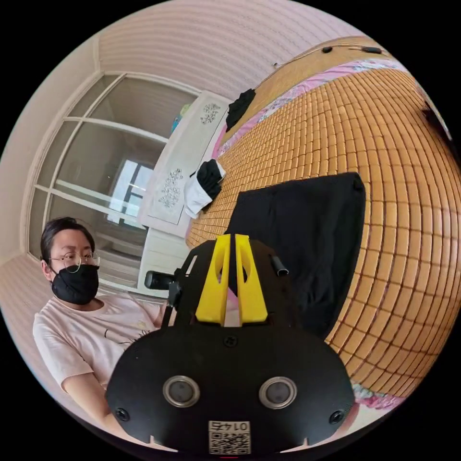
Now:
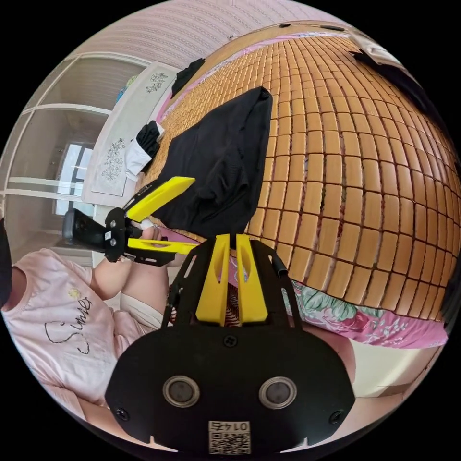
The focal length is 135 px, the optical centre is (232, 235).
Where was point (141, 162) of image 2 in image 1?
[201, 203]
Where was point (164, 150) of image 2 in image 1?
[227, 196]
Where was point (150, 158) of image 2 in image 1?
[210, 200]
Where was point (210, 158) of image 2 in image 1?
[299, 250]
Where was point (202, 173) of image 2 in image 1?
[290, 264]
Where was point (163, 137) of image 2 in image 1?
[224, 179]
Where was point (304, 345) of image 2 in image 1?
on the gripper
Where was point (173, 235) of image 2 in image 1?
hidden
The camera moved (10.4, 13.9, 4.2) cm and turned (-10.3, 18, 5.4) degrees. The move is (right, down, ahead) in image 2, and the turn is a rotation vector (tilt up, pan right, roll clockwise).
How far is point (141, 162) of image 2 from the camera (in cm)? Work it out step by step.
Match in image 1: (201, 203)
Lens distortion: too large to triangulate
Depth ~ 69.3 cm
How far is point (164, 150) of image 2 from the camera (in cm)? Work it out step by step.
Match in image 1: (227, 196)
Lens distortion: too large to triangulate
Depth ~ 59.1 cm
